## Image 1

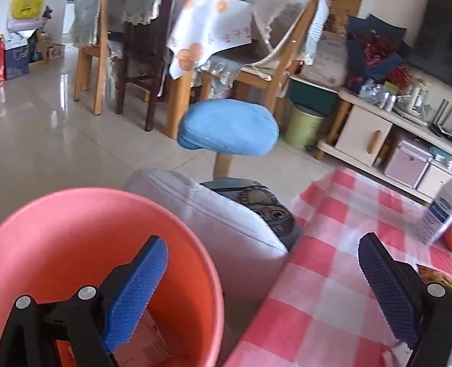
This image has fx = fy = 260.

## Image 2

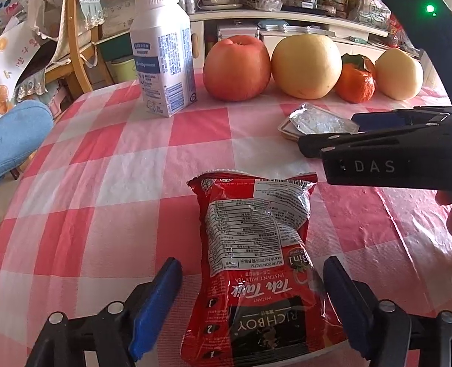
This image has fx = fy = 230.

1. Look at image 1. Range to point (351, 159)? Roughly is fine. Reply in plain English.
Point (351, 159) sits about 53 in away.
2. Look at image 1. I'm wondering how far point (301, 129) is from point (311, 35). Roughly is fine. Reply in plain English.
Around 23 in, point to point.
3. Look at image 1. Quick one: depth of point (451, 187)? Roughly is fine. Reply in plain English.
11 in or so.
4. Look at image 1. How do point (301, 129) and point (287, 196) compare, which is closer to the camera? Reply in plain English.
Point (287, 196) is nearer.
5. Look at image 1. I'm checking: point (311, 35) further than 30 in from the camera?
Yes
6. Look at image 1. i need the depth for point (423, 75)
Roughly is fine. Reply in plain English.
Maybe 44 in.
